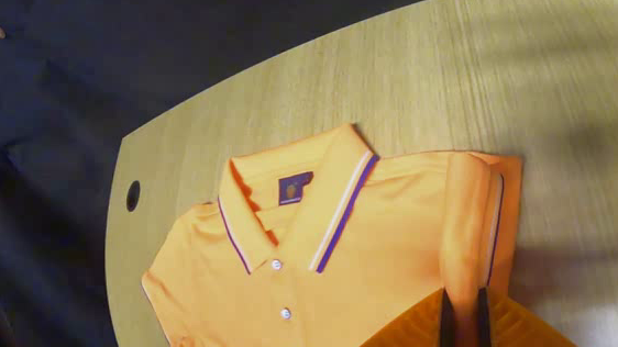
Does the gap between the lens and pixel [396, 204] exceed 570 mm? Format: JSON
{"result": false}
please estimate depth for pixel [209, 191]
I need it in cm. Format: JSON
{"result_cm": 38.1}
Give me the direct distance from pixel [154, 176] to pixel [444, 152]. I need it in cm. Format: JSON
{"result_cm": 41.7}
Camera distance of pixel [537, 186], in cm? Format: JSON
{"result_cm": 18.0}
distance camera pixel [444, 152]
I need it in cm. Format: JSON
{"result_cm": 22.4}
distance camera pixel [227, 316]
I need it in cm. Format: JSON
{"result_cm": 31.8}
